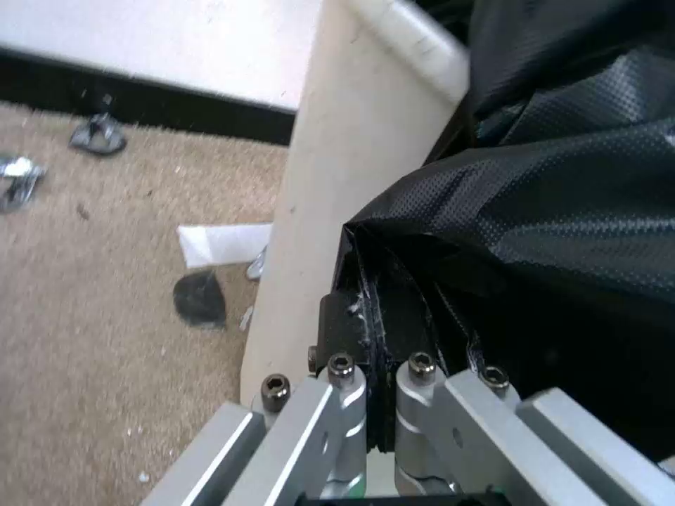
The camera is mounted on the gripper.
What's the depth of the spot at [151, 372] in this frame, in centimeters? It's roughly 29.6 centimeters from the lens.
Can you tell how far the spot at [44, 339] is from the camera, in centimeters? I'd estimate 27.5 centimeters.
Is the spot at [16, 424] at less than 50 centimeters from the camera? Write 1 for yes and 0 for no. 1
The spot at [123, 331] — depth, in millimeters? The depth is 306 millimeters.
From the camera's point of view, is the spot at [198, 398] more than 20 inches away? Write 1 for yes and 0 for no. 0
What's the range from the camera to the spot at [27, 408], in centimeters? It's roughly 24.5 centimeters from the lens.
